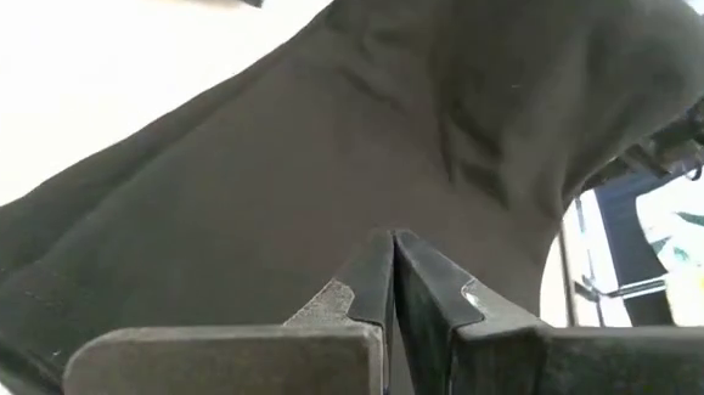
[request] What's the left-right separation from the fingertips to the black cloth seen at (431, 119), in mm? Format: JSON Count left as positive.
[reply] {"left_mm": -44}
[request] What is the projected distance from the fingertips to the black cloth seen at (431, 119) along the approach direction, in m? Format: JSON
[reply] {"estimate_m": 0.185}
